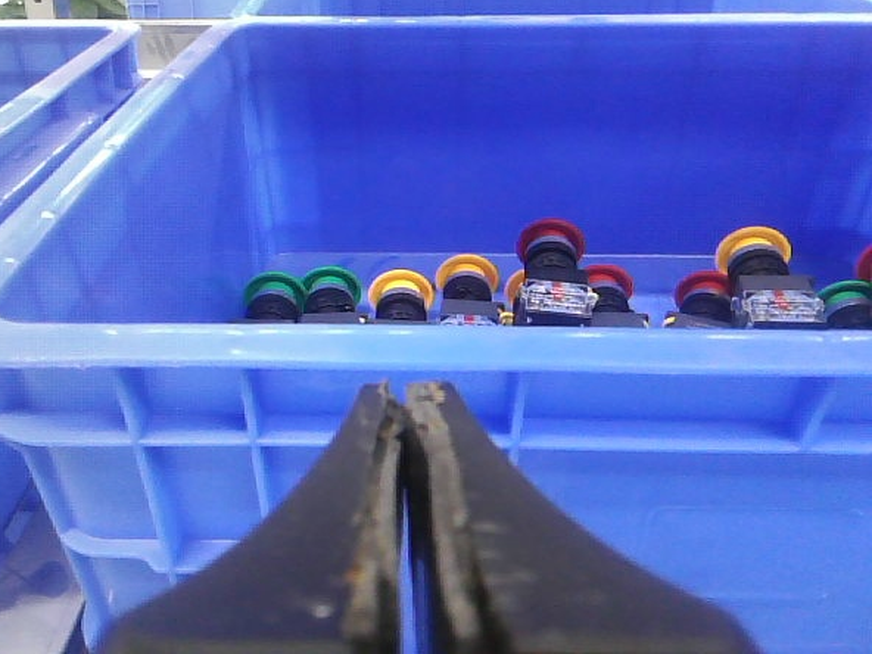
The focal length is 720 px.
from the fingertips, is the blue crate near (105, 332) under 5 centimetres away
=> no
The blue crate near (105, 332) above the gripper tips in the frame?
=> yes
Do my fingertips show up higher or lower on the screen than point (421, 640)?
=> higher
